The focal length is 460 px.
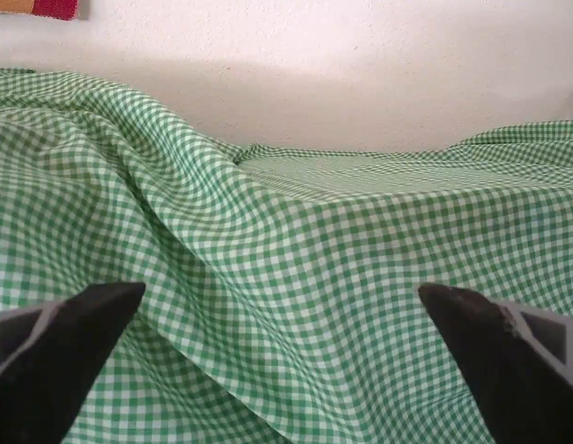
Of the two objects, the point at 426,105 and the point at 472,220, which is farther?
the point at 426,105

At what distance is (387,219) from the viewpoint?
20.3 cm

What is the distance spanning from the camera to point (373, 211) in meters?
0.203

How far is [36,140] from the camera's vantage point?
229mm

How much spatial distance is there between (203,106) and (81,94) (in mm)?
207

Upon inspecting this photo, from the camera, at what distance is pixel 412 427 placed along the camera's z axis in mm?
227

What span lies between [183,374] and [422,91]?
0.470 metres

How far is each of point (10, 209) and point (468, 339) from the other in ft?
0.590

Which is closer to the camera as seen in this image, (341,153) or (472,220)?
(472,220)

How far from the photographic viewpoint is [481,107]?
579 mm

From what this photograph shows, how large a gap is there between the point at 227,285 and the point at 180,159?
77 millimetres

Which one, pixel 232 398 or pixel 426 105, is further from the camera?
pixel 426 105

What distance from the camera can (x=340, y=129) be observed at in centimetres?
54.2

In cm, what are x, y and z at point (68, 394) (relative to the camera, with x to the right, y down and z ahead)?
(-4.3, 3.5, 8.8)

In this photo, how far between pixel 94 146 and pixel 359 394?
183 mm

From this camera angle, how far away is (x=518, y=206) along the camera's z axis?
8.65 inches

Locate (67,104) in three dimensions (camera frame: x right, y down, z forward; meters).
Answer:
(-0.149, -0.078, 0.292)

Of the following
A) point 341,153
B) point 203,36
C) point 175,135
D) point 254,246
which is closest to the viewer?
point 254,246

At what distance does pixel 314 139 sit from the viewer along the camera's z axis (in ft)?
1.762

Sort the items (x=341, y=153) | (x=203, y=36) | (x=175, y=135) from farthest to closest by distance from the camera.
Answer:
(x=341, y=153)
(x=203, y=36)
(x=175, y=135)

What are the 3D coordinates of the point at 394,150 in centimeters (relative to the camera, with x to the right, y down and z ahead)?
(13.8, -8.8, 56.3)

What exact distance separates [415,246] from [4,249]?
6.82 inches

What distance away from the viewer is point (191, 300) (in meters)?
0.218
